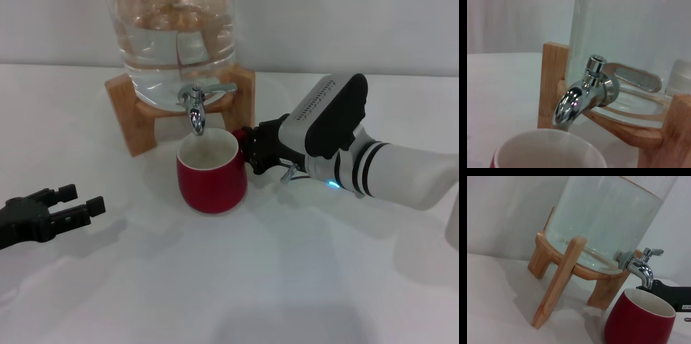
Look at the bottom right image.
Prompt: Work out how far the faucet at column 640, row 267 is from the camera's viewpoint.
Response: 0.293 m.

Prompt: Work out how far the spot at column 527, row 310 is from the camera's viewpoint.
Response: 0.309 m.

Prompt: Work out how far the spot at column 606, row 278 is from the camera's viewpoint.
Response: 0.313 m.

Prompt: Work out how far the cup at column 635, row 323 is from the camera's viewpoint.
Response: 0.265 m.

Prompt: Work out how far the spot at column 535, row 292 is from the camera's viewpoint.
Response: 0.361 m.

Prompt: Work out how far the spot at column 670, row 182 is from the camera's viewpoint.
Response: 0.274 m.

